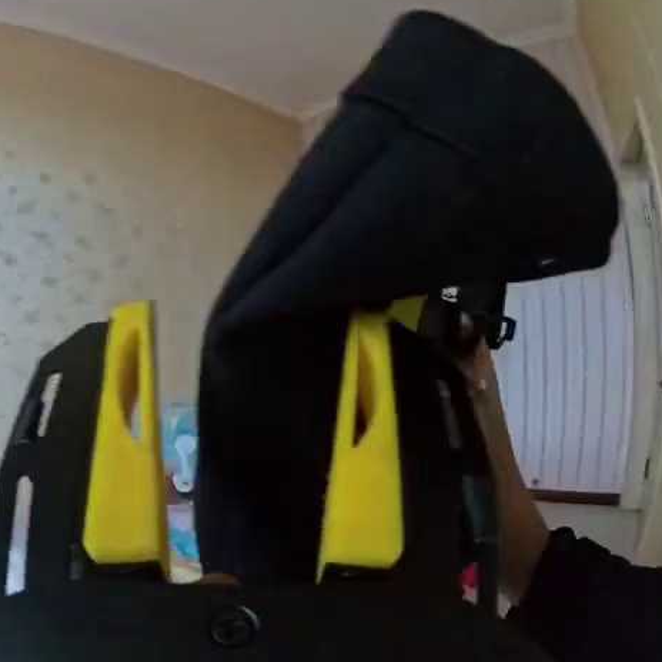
what's the real distance the surface at (173, 261) to the surface at (62, 32)
(in centimeters) No need to be exact. Reply in plain English.

That's roughly 135 centimetres.

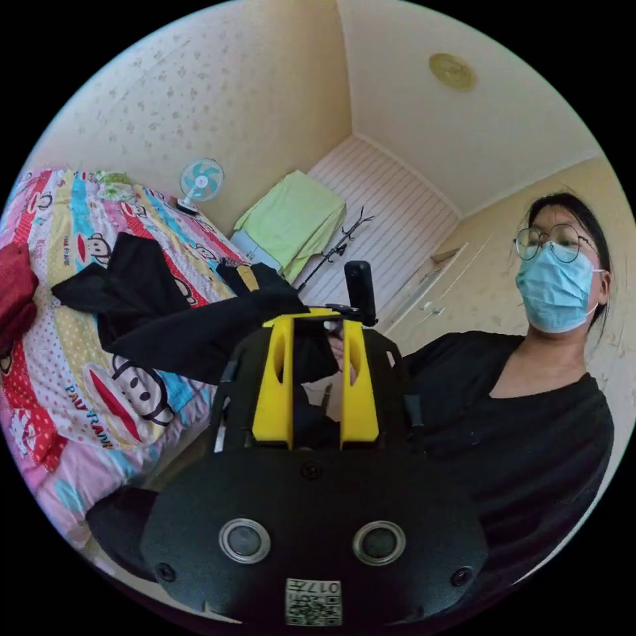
what's the real distance the surface at (393, 187) to the surface at (369, 189)
(in centimeters) No need to be exact. Reply in plain English.

That's roughly 37 centimetres.

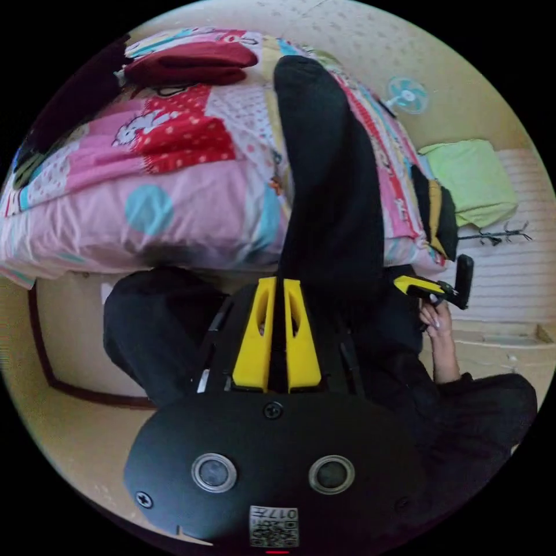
what's the real distance the surface at (161, 214) to the surface at (291, 403)
(in centimeters) No need to be exact. Reply in plain English.

That's roughly 21 centimetres.

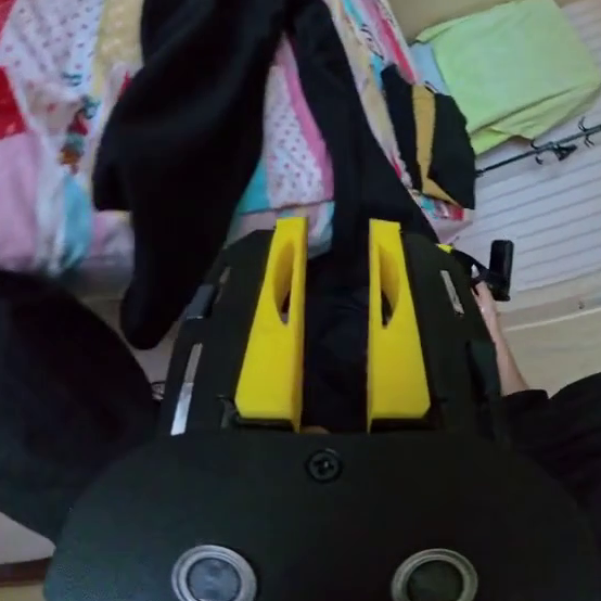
what's the real distance the surface at (541, 126) to the surface at (550, 253)
(in centimeters) No need to be exact. Reply in plain English.

That's roughly 95 centimetres.

